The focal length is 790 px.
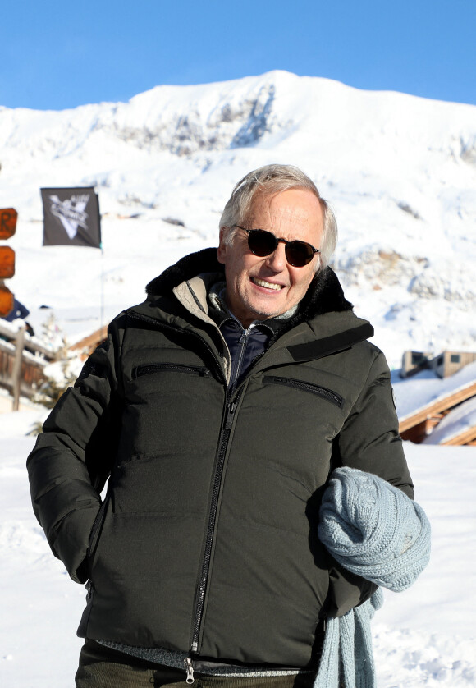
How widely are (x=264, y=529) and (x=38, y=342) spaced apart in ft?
48.1

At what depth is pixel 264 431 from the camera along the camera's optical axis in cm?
178

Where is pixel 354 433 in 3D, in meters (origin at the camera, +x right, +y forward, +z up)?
(0.28, 1.88, -0.21)

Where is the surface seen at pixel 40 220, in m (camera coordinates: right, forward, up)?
(-17.50, 69.88, 10.95)

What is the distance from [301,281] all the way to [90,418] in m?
0.64

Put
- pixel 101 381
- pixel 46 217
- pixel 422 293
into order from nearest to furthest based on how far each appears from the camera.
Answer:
pixel 101 381, pixel 46 217, pixel 422 293

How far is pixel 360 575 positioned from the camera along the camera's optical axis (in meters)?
1.73

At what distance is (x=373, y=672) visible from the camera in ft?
6.03

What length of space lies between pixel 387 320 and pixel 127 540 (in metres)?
43.6

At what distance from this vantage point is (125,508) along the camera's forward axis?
177cm

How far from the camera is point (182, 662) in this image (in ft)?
5.43

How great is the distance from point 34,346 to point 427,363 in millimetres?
7528

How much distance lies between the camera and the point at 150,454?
181 cm

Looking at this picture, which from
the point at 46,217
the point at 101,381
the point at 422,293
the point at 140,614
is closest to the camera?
the point at 140,614

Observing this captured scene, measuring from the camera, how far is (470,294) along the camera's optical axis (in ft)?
172

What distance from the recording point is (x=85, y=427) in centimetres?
198

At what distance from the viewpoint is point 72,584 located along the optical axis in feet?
15.5

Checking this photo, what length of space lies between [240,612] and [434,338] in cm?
3952

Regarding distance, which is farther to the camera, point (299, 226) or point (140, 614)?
point (299, 226)

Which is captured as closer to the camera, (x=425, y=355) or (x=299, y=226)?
(x=299, y=226)

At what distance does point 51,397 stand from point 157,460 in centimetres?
1053

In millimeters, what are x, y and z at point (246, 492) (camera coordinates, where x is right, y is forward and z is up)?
(19, 1730, -325)

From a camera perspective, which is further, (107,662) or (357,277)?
(357,277)
